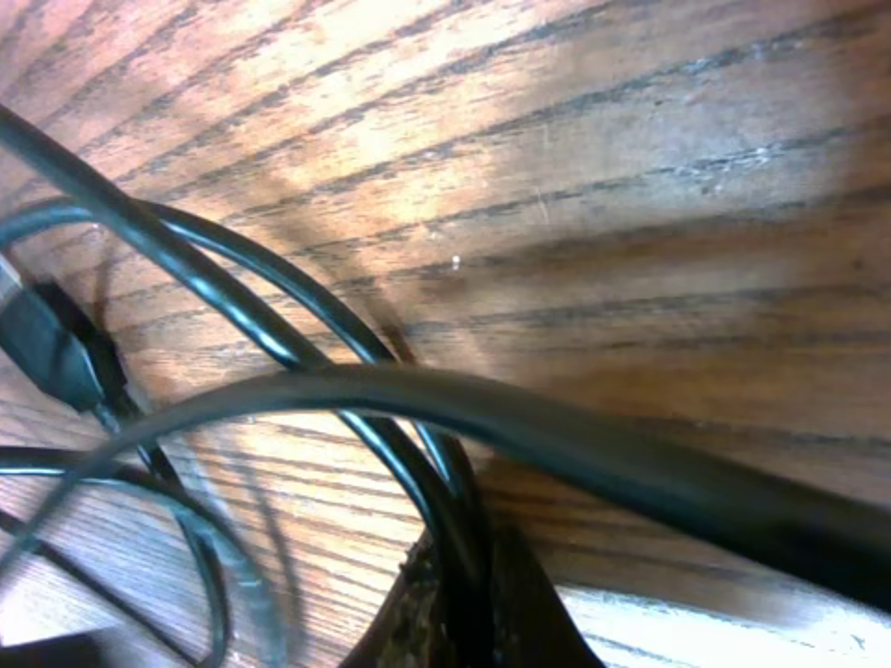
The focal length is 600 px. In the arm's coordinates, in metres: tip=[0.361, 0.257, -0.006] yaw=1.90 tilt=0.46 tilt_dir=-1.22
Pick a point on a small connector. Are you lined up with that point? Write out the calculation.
Small connector: at (62, 351)
Spot straight below the gripper: (495, 540)
Offset right in the picture ≈ -0.098 m
Offset up in the picture ≈ 0.014 m
Picture right, in the arm's axes = (cos(yaw), sin(yaw)) = (cos(1.90), sin(1.90)) = (-0.323, 0.946)
Picture up, in the arm's axes = (-sin(yaw), cos(yaw)) = (-0.946, -0.323)
Move = offset right × picture right + offset up × picture up = -0.098 × (-0.323, 0.946) + 0.014 × (-0.946, -0.323) = (0.018, -0.097) m
Goal = tip + move = (0.361, 0.257) + (0.018, -0.097) = (0.379, 0.160) m
Length of the move = √(0.018² + (-0.097)²) = 0.099 m
Lined up (within 0.02 m)? 0.099 ≥ 0.02, so no
